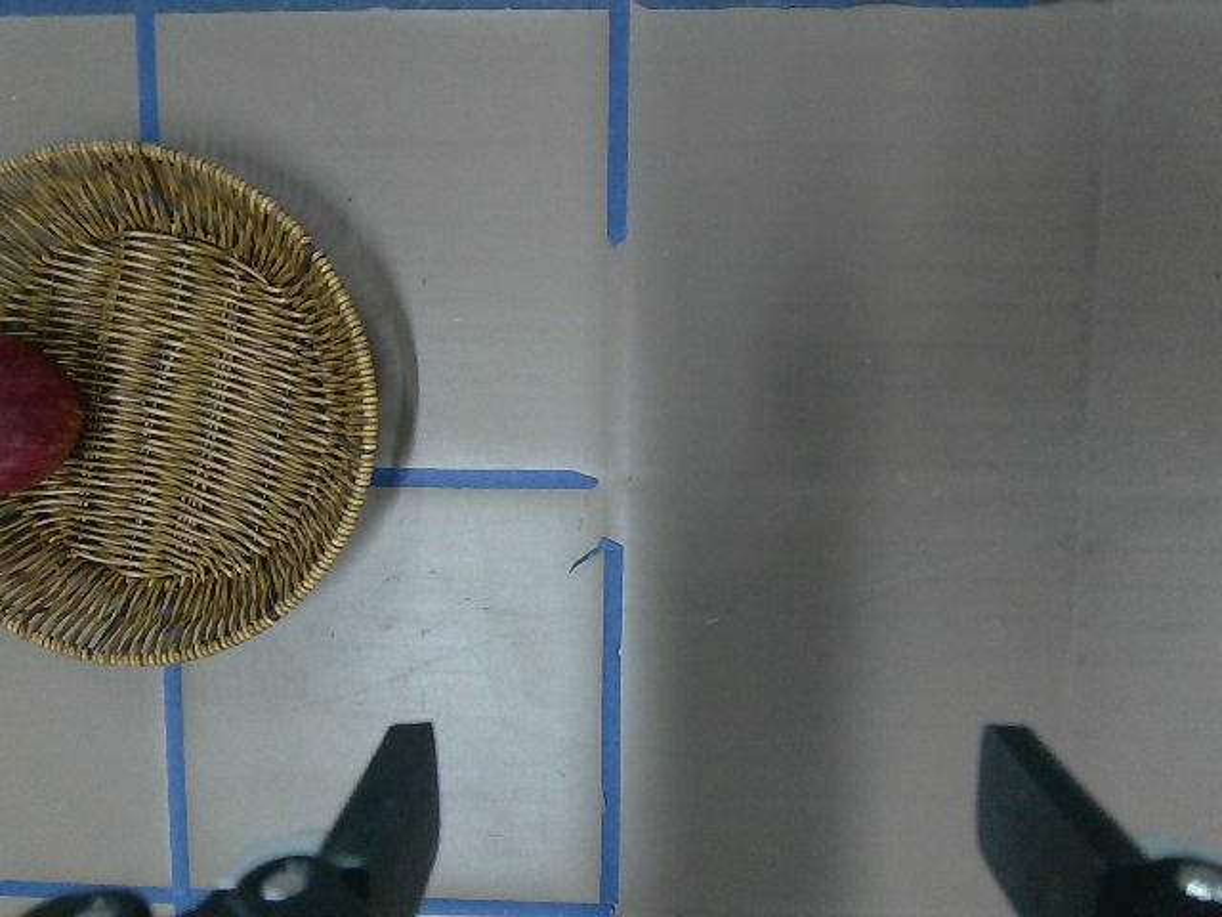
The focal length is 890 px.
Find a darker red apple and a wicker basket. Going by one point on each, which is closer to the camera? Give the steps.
Darker red apple: at (41, 400), depth ≈ 40.9 cm
Wicker basket: at (205, 501), depth ≈ 46.0 cm
Comparison: 40.9 < 46.0
Closer to the camera: darker red apple
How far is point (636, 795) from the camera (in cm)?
48.8
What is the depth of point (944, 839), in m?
0.490
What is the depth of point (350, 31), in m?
0.431
